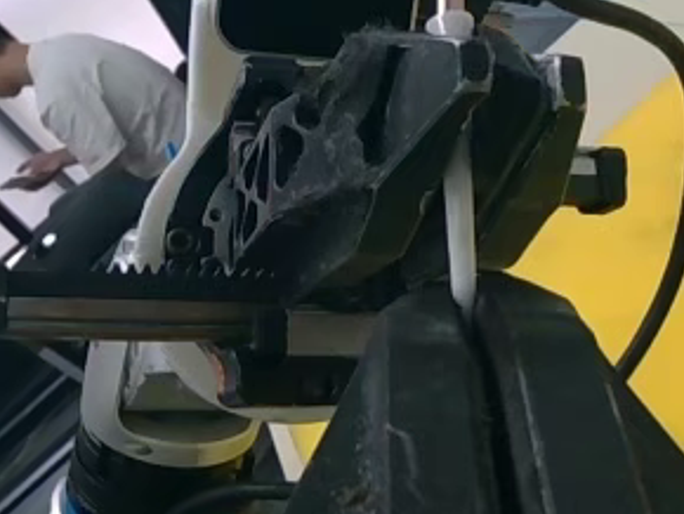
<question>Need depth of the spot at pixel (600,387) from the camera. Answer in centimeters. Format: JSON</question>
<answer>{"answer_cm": 7.2}</answer>
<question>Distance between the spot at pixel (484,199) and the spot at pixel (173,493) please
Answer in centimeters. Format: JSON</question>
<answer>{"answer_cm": 23.3}</answer>
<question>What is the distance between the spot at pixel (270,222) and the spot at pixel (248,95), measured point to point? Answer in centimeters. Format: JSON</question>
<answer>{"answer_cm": 4.5}</answer>
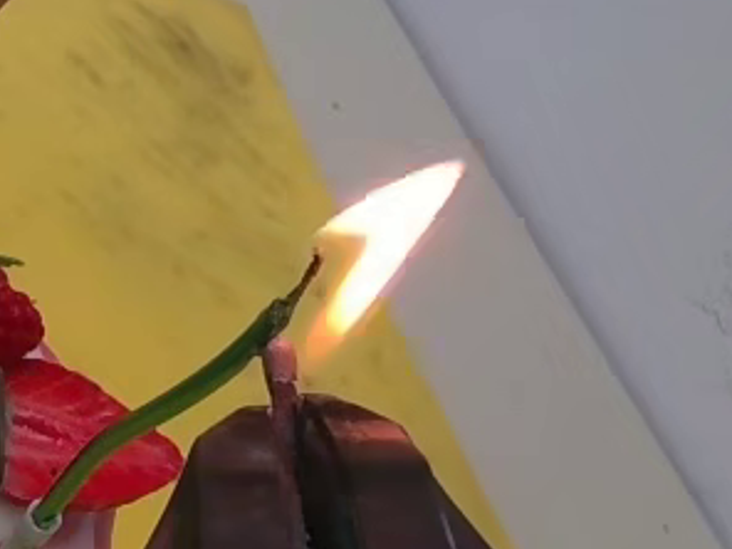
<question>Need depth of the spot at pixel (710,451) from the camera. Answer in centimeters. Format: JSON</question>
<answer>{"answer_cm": 62.9}</answer>
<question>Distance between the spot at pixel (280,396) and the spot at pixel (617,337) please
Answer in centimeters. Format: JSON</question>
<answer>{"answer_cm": 60.9}</answer>
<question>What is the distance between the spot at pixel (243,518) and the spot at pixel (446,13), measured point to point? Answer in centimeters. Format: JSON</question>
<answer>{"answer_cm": 78.8}</answer>
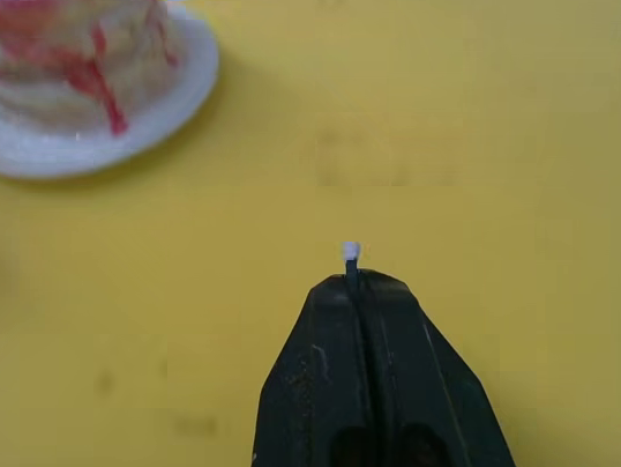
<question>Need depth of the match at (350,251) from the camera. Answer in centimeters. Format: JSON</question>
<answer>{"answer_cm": 12.0}</answer>
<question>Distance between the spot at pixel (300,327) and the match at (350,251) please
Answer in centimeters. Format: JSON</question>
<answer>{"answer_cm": 4.8}</answer>
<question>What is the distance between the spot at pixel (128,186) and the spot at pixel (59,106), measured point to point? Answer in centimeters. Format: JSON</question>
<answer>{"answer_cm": 3.7}</answer>
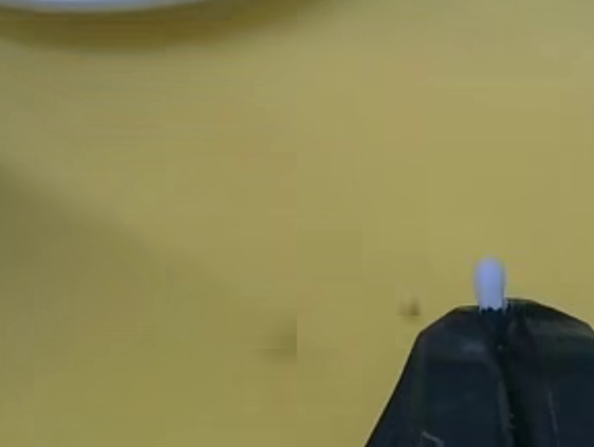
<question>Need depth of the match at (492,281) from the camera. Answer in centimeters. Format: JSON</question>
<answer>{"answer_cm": 10.7}</answer>
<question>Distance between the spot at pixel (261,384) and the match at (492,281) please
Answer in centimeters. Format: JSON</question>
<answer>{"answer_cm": 3.5}</answer>
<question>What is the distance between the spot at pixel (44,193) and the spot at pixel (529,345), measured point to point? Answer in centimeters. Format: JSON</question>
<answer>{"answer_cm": 9.3}</answer>
